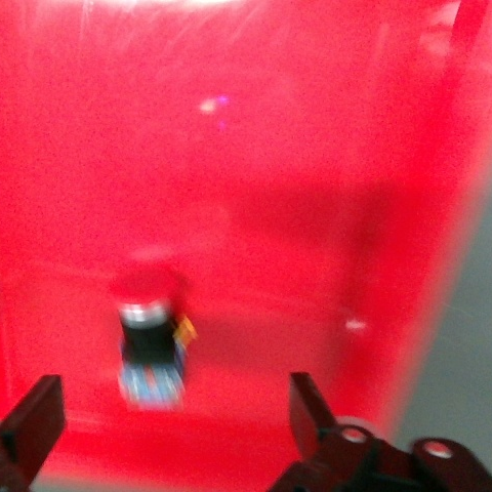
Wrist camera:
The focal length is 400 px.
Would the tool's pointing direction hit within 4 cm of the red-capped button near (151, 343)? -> Yes
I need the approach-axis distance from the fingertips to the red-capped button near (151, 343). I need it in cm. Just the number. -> 5.5
